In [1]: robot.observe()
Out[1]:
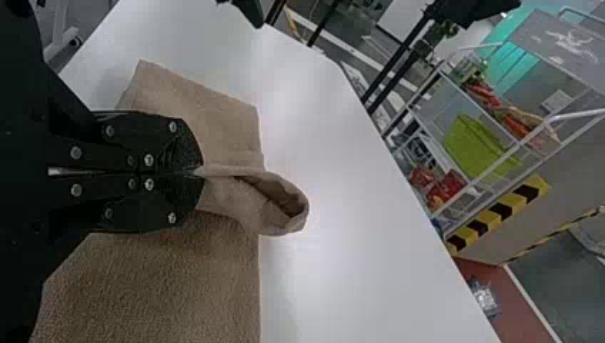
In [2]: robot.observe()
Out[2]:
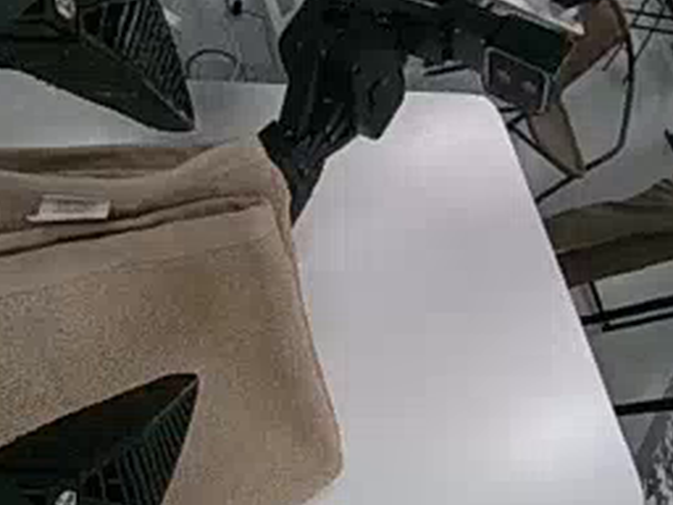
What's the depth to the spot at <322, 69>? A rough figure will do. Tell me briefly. The spot at <322, 69> sits 0.3 m from the camera.
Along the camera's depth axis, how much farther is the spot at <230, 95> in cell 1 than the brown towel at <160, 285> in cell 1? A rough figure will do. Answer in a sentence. The depth of the spot at <230, 95> in cell 1 exceeds that of the brown towel at <160, 285> in cell 1 by 0.3 m.
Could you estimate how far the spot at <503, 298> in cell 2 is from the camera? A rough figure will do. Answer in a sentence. The spot at <503, 298> in cell 2 is at a depth of 0.6 m.
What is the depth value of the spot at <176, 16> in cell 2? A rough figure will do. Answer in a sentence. The spot at <176, 16> in cell 2 appears at a camera distance of 1.5 m.
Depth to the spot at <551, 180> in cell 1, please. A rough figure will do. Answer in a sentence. The depth at the spot at <551, 180> in cell 1 is 1.9 m.
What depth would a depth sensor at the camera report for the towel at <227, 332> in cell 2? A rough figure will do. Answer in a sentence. The camera is separated from the towel at <227, 332> in cell 2 by 0.4 m.
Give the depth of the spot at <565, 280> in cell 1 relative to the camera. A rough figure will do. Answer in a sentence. The spot at <565, 280> in cell 1 sits 3.5 m from the camera.
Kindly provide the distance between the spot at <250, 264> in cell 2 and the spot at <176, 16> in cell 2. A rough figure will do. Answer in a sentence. A string stretched from the spot at <250, 264> in cell 2 to the spot at <176, 16> in cell 2 would measure 1.3 m.
